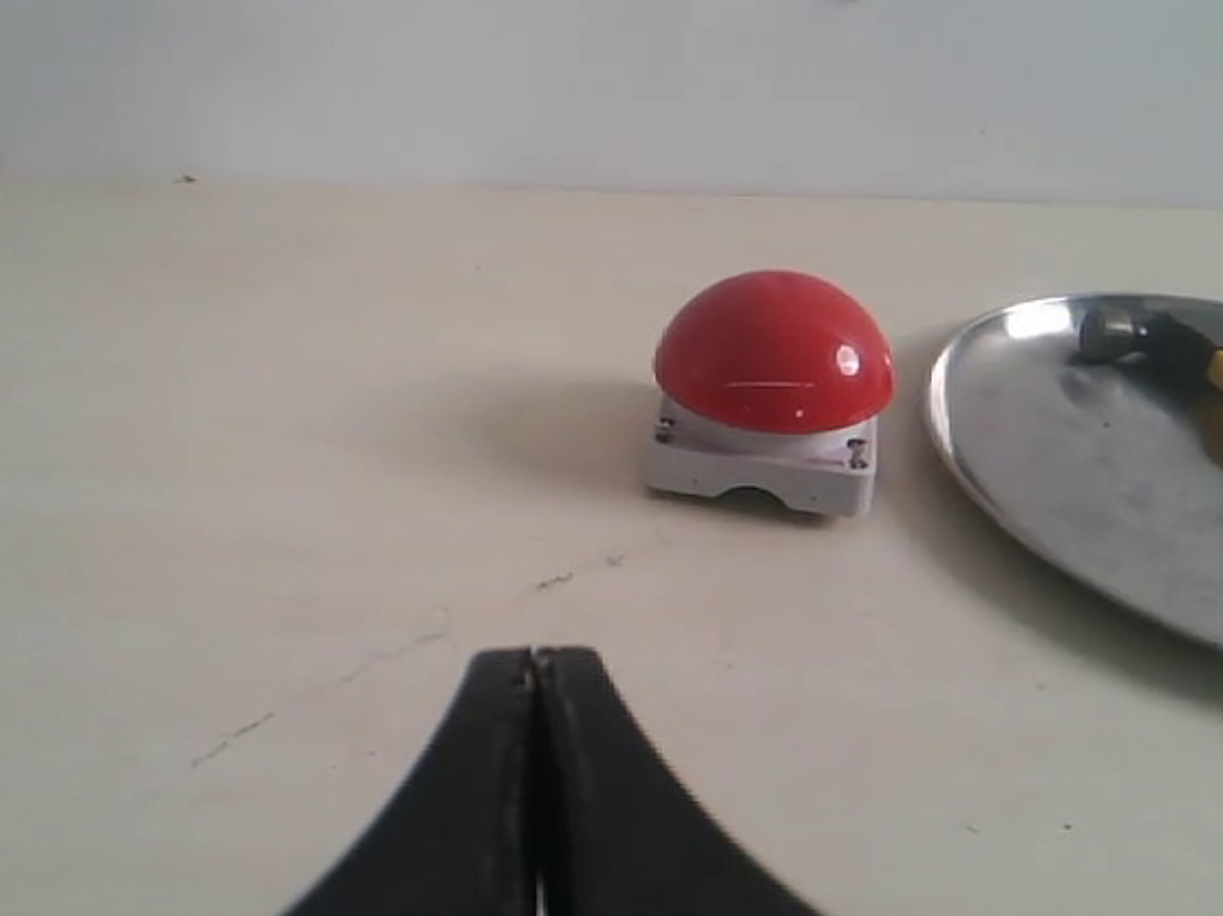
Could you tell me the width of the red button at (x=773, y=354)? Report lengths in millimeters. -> 77 mm
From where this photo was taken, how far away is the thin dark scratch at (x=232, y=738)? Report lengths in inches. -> Approximately 12.7 in.
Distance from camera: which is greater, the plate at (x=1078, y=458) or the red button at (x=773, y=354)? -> the plate
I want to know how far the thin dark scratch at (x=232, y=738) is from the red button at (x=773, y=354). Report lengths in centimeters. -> Just about 20.4 cm.
